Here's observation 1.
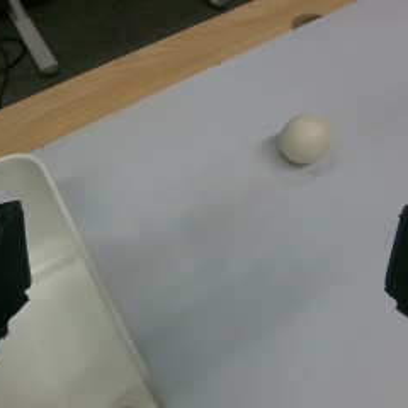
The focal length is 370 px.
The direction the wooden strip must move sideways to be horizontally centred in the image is right.
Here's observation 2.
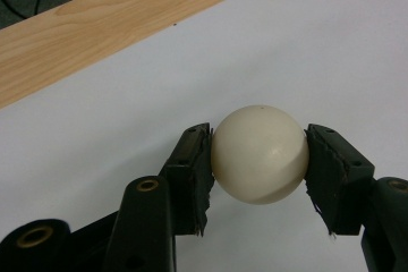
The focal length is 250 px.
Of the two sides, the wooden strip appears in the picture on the left.
